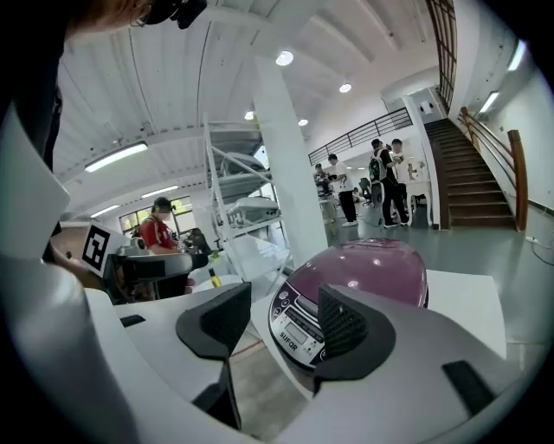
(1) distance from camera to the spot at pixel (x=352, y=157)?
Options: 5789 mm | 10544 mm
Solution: 5789 mm
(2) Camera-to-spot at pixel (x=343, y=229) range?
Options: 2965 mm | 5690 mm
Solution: 2965 mm
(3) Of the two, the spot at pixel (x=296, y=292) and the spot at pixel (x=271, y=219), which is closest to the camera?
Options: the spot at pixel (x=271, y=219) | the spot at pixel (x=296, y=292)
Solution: the spot at pixel (x=296, y=292)
